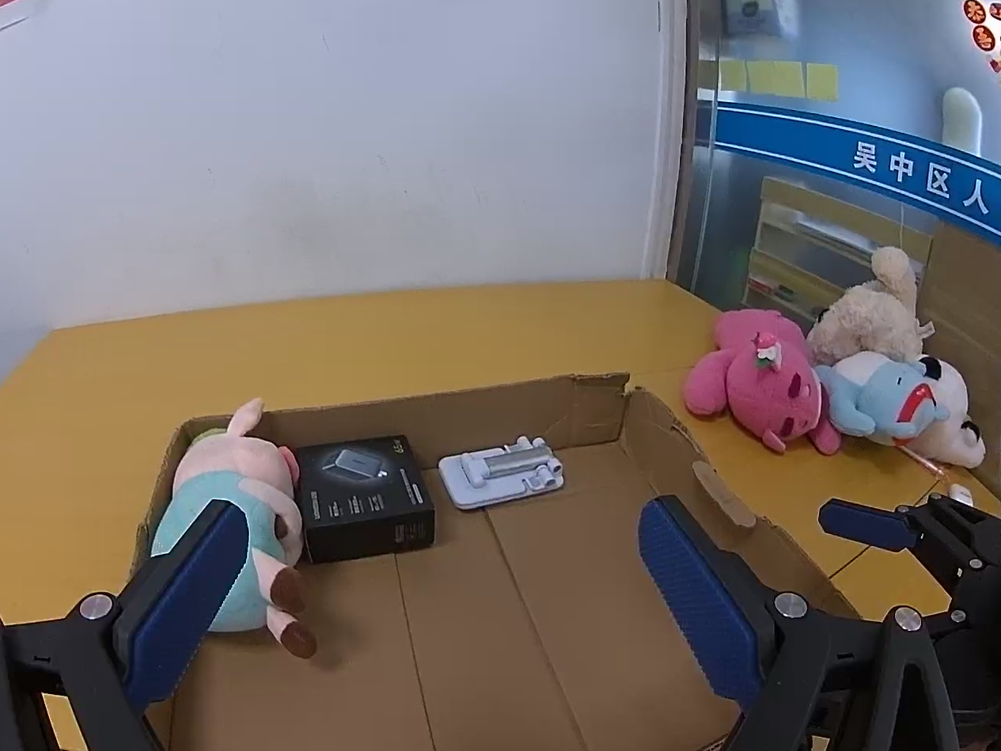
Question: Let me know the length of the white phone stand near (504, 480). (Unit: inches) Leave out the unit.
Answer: 4.3

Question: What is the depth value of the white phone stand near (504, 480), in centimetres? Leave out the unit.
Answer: 42.4

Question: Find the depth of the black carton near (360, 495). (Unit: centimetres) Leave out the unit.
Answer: 35.9

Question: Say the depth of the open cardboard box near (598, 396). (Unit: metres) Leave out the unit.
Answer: 0.478

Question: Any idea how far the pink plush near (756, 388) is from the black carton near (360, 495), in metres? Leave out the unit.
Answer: 0.446

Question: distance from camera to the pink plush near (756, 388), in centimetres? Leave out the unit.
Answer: 47.5

